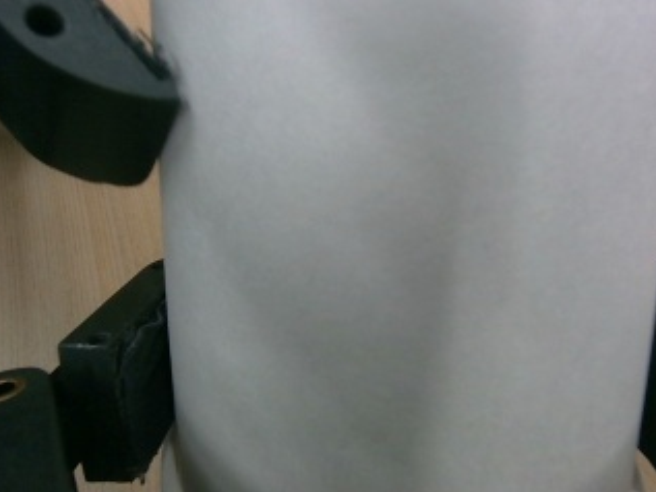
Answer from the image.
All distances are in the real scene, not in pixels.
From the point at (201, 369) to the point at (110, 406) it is 1.4 cm.
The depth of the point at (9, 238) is 18.0 cm.
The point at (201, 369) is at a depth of 6.1 cm.
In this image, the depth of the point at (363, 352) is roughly 5.1 cm.
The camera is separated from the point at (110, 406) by 6.3 cm.
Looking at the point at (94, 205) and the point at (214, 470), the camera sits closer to the point at (214, 470).
